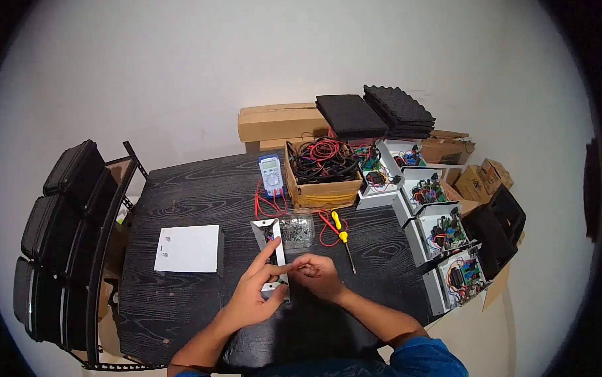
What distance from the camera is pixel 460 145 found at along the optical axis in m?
1.380

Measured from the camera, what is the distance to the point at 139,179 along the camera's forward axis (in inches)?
49.93

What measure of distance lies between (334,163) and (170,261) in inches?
21.21

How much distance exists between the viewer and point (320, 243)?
1.906 feet

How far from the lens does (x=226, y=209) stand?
648mm

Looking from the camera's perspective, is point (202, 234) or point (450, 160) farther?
point (450, 160)

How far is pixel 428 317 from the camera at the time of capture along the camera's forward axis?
42.6 cm

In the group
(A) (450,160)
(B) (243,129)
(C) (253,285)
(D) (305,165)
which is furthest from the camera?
(A) (450,160)

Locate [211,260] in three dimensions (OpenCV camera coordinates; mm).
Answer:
(-229, 187, 468)

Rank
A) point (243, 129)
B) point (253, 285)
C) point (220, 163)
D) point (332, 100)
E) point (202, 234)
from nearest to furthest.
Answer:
1. point (253, 285)
2. point (202, 234)
3. point (332, 100)
4. point (220, 163)
5. point (243, 129)

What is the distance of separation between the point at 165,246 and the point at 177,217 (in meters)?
0.157

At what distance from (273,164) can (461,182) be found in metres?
1.722

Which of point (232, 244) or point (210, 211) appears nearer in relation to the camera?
point (232, 244)

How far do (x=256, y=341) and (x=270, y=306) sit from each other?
0.226 m

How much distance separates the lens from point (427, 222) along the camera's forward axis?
0.539m

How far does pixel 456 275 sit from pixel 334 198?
0.463 metres

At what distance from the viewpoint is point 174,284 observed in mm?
462

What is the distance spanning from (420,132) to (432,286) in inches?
21.73

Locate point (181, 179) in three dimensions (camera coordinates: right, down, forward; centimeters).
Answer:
(-48.2, -3.8, 72.2)

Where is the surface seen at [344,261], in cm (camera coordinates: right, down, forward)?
(12.7, 20.7, 54.8)

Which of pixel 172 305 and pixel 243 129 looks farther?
pixel 243 129

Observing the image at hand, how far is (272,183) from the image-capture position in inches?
25.95

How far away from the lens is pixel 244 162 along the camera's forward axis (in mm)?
790
